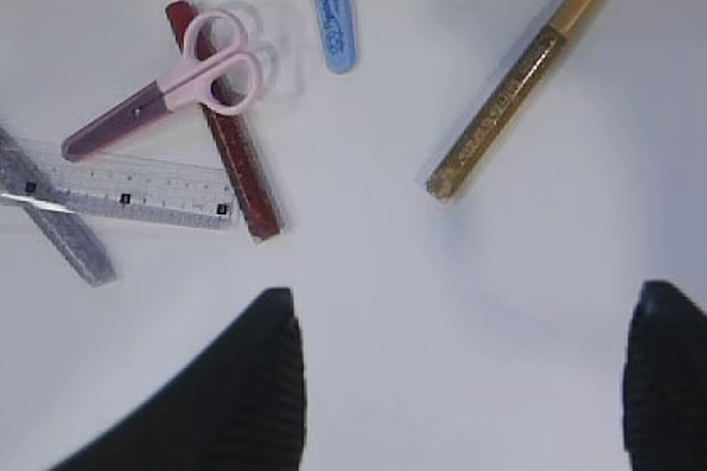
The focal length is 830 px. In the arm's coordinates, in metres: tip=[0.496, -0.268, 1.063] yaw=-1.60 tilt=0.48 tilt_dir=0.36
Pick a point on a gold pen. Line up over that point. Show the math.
Gold pen: at (528, 70)
Going straight down, the gripper lands at: (562, 195)
Offset right in the image: about -0.015 m
Offset up in the image: about 0.060 m
Image right, in the arm's axes = (cos(yaw), sin(yaw)) = (cos(-1.60), sin(-1.60)) = (-0.029, -1.000)
Image up, in the arm's axes = (-sin(yaw), cos(yaw)) = (1.000, -0.029)
Move = offset right * image right + offset up * image up = -0.015 * (-0.029, -1.000) + 0.060 * (1.000, -0.029) = (0.060, 0.013) m
New position = tip + move = (0.496, -0.268) + (0.060, 0.013) = (0.556, -0.255) m
Distance to move = sqrt(0.060^2 + 0.013^2) = 0.061 m
Lined up to begin with (within 0.02 m)? 0.061 >= 0.02, so no
